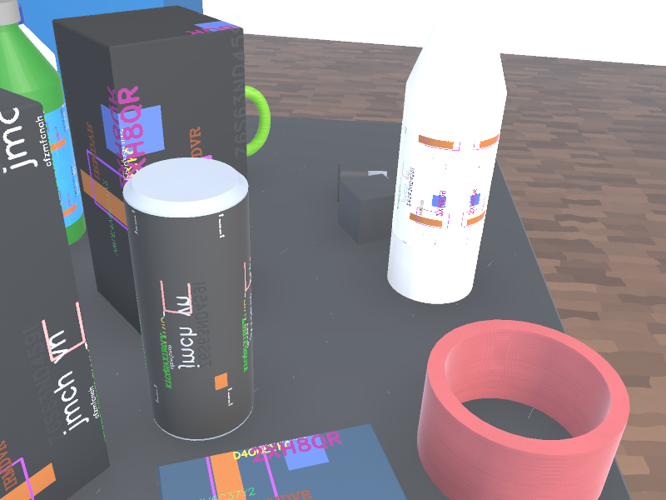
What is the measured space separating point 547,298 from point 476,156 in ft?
0.410

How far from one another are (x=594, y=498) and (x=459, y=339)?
0.309 feet

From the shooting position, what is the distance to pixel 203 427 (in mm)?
328

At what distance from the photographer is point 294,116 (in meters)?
2.544

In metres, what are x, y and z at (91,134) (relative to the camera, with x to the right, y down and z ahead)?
(-0.130, -0.062, 0.363)

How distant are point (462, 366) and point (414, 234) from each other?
106mm

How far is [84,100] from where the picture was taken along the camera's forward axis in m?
0.356

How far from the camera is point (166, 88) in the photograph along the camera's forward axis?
1.117 ft

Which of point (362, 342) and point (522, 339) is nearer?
point (522, 339)

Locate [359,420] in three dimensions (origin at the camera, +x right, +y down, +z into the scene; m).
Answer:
(0.014, 0.090, 0.354)

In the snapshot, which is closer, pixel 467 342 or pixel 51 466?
pixel 51 466

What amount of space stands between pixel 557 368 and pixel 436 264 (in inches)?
4.37

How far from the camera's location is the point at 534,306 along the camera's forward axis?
1.477 ft

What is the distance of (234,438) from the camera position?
1.113 ft

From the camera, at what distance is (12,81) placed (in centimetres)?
42.2

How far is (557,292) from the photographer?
1.582m

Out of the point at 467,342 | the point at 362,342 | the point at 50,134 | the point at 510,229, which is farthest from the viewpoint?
the point at 510,229
